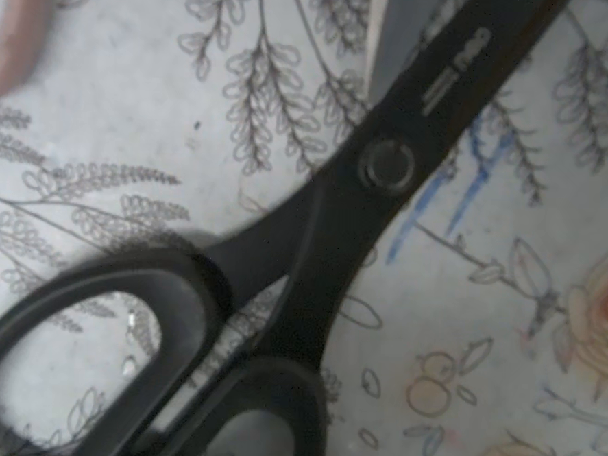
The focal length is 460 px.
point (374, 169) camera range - 8 centimeters
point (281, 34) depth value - 8 centimeters
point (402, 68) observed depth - 8 centimeters
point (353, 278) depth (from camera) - 9 centimeters
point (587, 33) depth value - 8 centimeters
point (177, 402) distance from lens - 9 centimeters
